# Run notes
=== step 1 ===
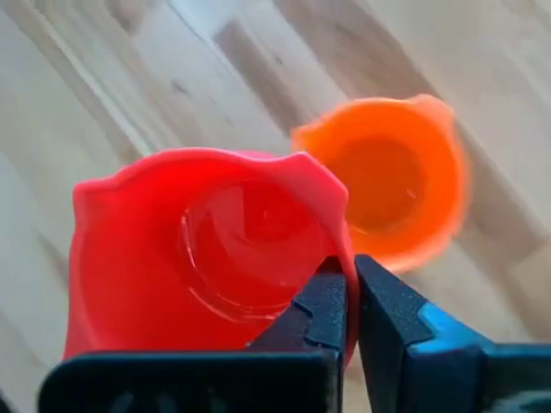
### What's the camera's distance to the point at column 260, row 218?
The camera is 133 millimetres from the point at column 260, row 218.

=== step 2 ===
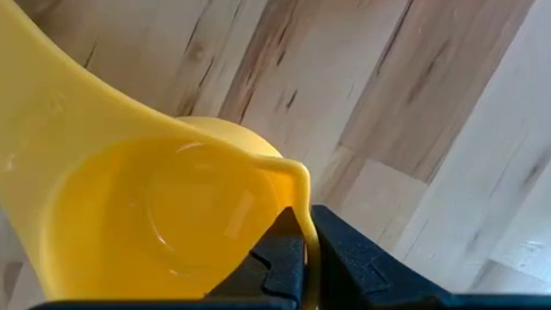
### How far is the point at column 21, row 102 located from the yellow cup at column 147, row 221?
My estimate is 54 millimetres.

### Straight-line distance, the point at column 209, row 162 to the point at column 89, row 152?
Around 41 millimetres.

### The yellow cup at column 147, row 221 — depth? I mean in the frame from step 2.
About 124 millimetres.

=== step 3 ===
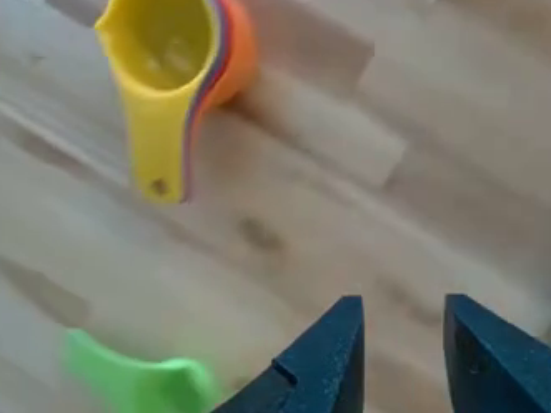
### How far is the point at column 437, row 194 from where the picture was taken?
350 millimetres or so.

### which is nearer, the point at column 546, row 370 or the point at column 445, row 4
It's the point at column 546, row 370.

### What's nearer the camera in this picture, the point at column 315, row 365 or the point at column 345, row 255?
the point at column 315, row 365

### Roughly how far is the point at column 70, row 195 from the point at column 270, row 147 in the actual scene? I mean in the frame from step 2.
I get 66 millimetres.

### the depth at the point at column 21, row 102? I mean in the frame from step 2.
Somewhere near 85 millimetres.

